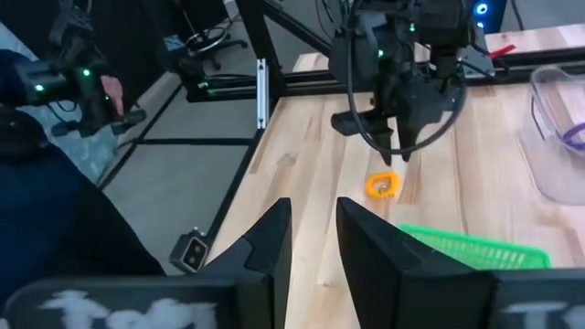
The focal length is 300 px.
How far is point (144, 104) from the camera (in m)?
2.788
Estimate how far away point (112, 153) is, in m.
2.347
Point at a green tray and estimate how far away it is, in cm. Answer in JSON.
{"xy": [484, 254], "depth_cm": 33.9}
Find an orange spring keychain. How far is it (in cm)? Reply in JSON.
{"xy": [382, 184], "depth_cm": 48.1}
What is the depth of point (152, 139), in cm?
234.9
